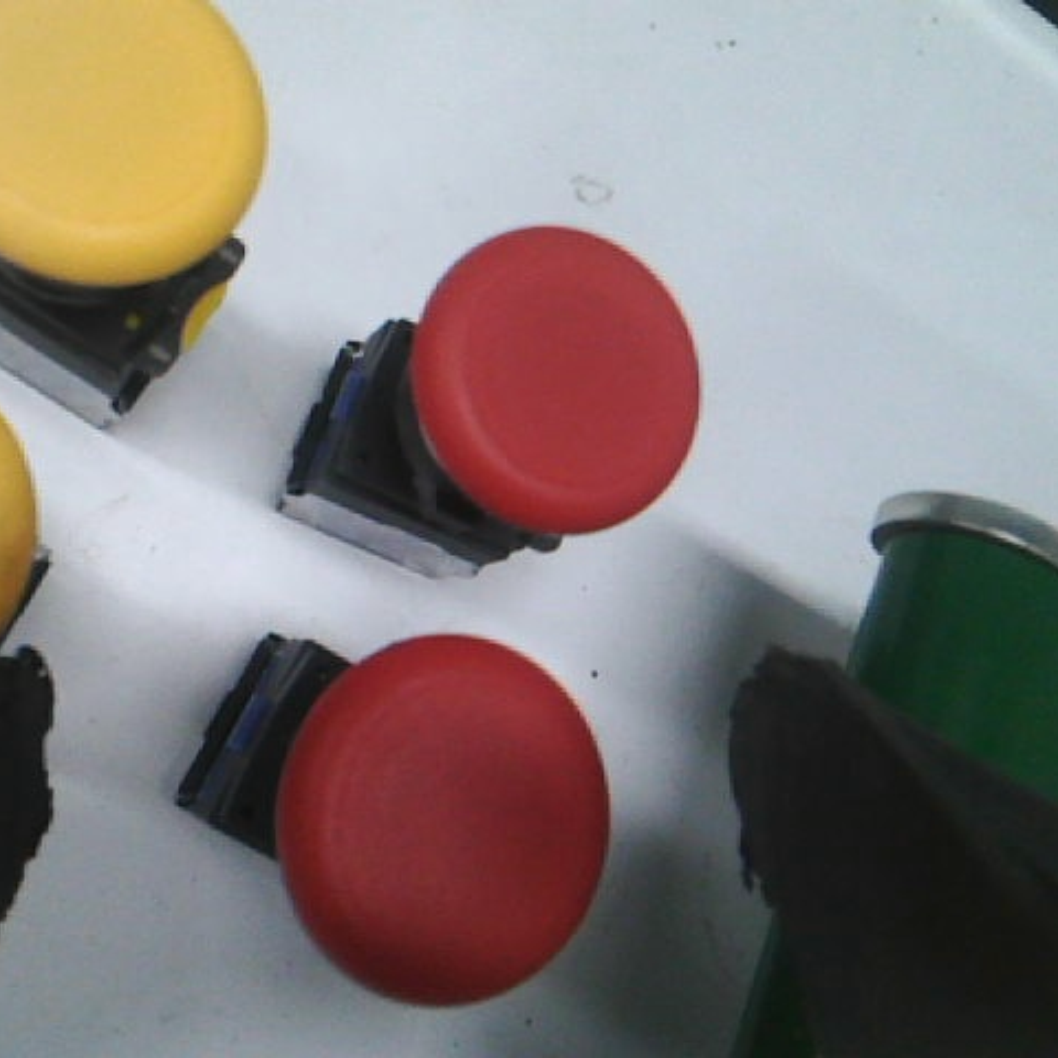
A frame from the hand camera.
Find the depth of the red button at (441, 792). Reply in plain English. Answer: The z-distance from the camera to the red button at (441, 792) is 4.6 inches.
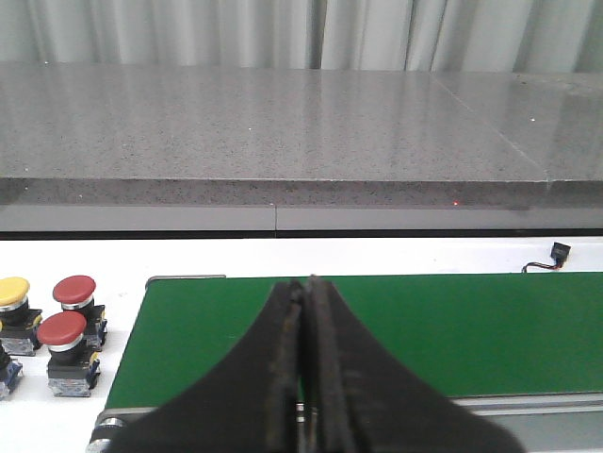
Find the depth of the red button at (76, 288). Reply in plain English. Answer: The z-distance from the camera to the red button at (76, 288) is 17.5 inches.
